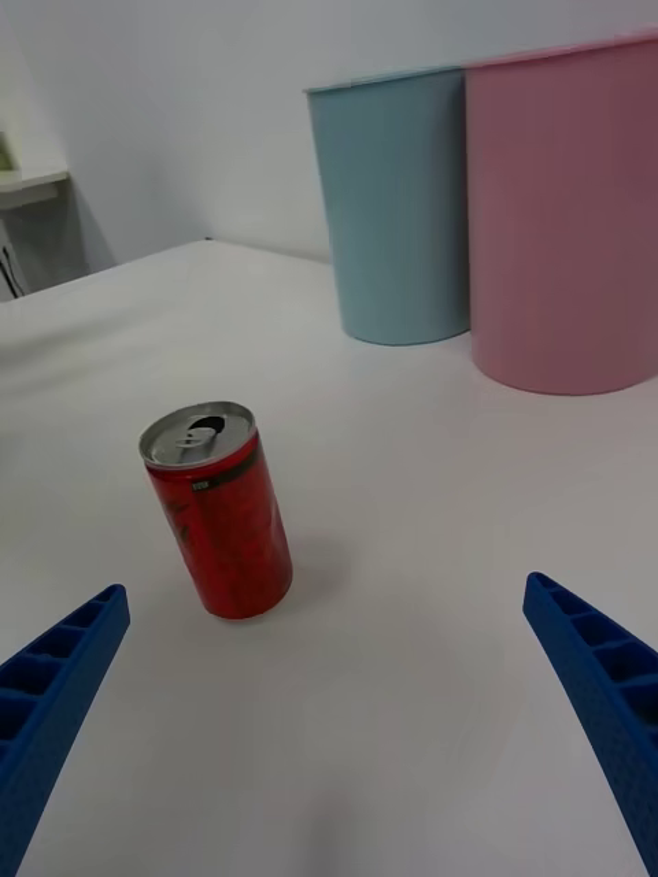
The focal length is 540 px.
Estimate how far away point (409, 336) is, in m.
0.520
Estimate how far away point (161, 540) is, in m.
0.340
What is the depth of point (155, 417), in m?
0.477
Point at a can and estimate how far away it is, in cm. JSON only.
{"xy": [213, 480], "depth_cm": 22.3}
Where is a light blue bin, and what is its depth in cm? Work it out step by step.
Position in the image: (391, 171)
Edges: (384, 77), (417, 341)
Size in the image = √((417 - 384)² + (341 - 77)²) = 266 px
Physical size ≈ 21.8 cm
Distance = focal length · physical size / size in the image = 540 · 21.8 / 266 = 44.3 cm
